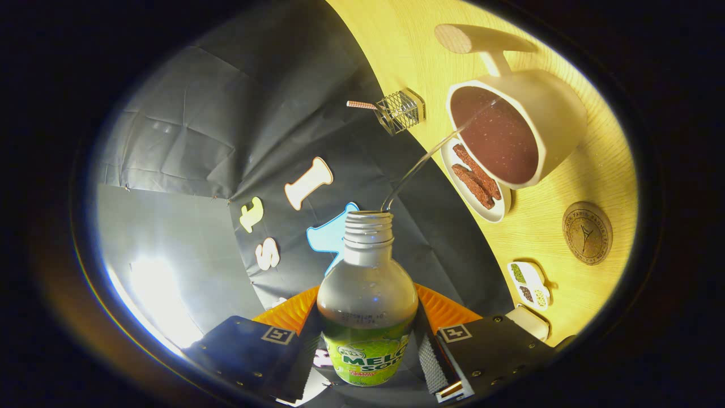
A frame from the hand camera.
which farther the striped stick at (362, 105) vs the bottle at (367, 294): striped stick
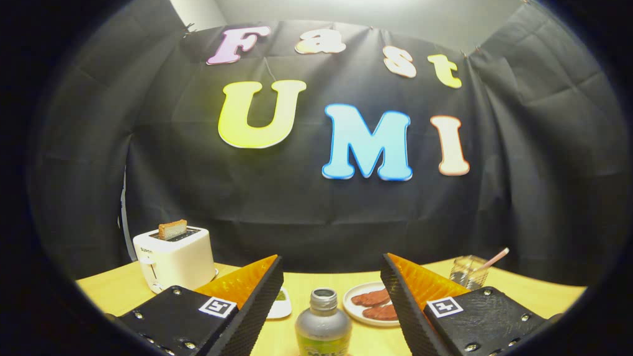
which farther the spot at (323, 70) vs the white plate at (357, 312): spot at (323, 70)
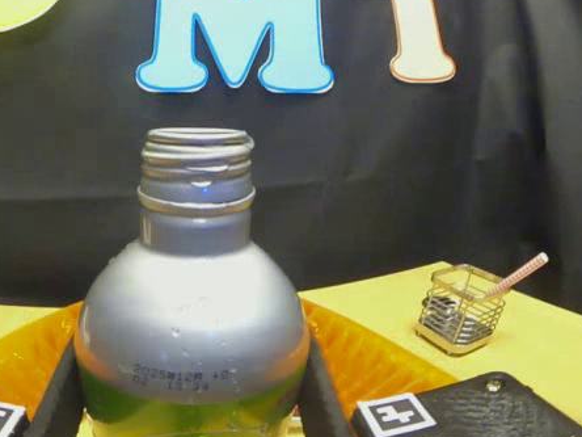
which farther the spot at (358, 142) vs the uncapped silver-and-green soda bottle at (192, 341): spot at (358, 142)
